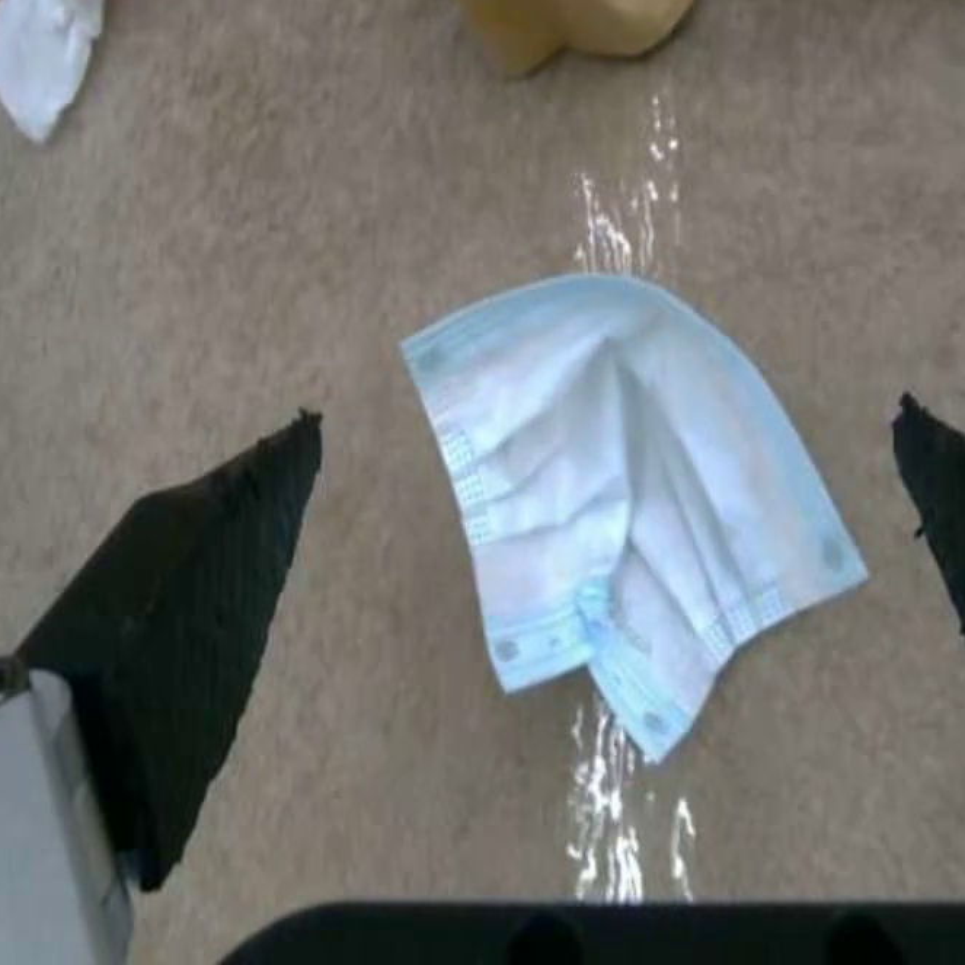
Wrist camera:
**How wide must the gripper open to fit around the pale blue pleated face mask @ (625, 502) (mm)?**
approx. 102 mm

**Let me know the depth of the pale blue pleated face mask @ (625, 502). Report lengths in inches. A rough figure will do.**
approx. 9 in

